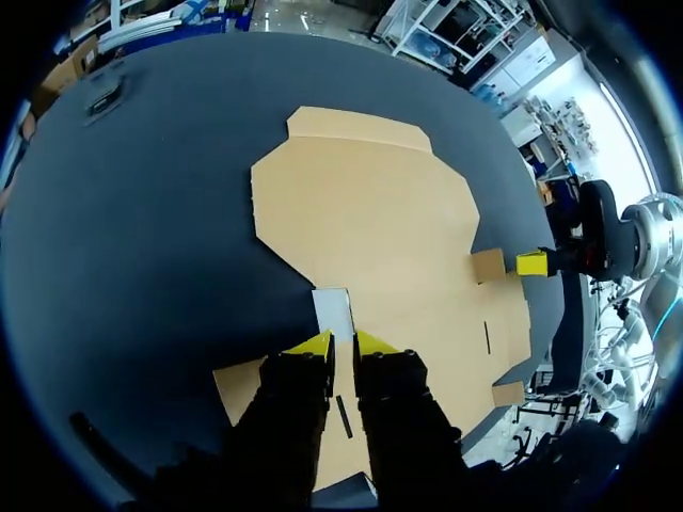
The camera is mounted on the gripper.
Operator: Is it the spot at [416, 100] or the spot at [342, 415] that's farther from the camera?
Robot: The spot at [416, 100].
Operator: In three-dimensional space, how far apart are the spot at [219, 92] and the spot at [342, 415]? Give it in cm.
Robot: 32.6 centimeters.
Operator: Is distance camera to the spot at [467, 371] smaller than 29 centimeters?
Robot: Yes.
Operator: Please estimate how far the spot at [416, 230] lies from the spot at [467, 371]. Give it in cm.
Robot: 16.5 centimeters.
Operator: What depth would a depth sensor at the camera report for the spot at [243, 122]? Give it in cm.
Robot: 17.2 centimeters.
